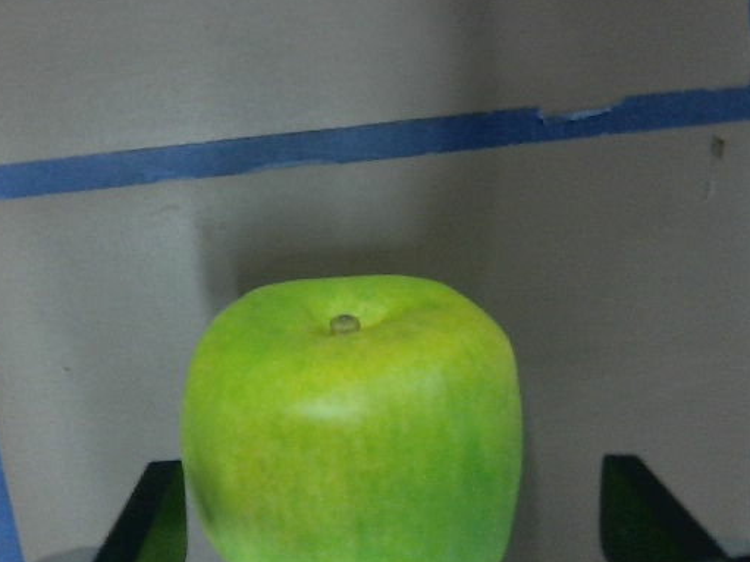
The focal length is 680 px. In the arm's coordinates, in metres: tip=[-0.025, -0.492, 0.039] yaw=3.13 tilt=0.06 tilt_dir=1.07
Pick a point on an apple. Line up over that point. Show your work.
Apple: pixel (352, 402)
Where the gripper would land: (388, 472)
Offset right in the picture: about -0.007 m
Offset up in the picture: about 0.029 m
Picture right, in the arm's axes = (cos(yaw), sin(yaw)) = (cos(3.13), sin(3.13)) = (-1.000, 0.012)
Picture up, in the arm's axes = (-sin(yaw), cos(yaw)) = (-0.012, -1.000)
Move = offset right * picture right + offset up * picture up = -0.007 * (-1.000, 0.012) + 0.029 * (-0.012, -1.000) = (0.007, -0.029) m
Goal = tip + move = (-0.025, -0.492) + (0.007, -0.029) = (-0.018, -0.521) m
Length of the move = sqrt(0.007^2 + (-0.029)^2) = 0.030 m
Lined up already (within 0.02 m)? 0.030 >= 0.02, so no
